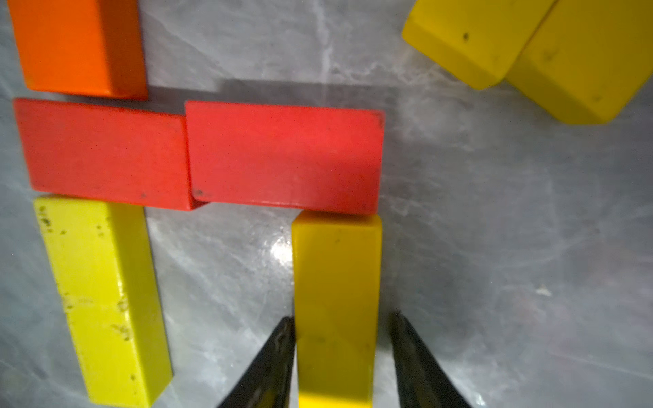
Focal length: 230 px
Is the dull yellow block @ [583, 65] right of the gripper or left of it?
Answer: right
Estimate how far from the lens the outer red block @ [280, 156] is. [mm] Digits only.
Answer: 70
How do I reposition the tool tip sideways and up or down so it's aimed at the orange block @ [78, 38] (mm)? Digits only. Positive means right and down.
Answer: -76, -97
What's the z-distance of the orange block @ [78, 38] from the camera (mm)? Digits only.
Answer: 67
